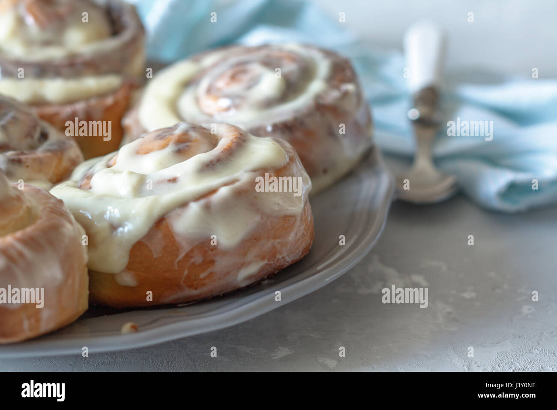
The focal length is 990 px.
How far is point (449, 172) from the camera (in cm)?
52.4
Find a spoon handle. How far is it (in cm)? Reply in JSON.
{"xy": [423, 55], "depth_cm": 56.8}
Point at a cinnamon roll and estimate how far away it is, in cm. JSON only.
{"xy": [189, 214], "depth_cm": 37.8}
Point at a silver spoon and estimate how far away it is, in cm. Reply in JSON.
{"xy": [425, 118], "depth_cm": 54.4}
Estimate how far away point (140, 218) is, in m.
0.377
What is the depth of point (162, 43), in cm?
59.6
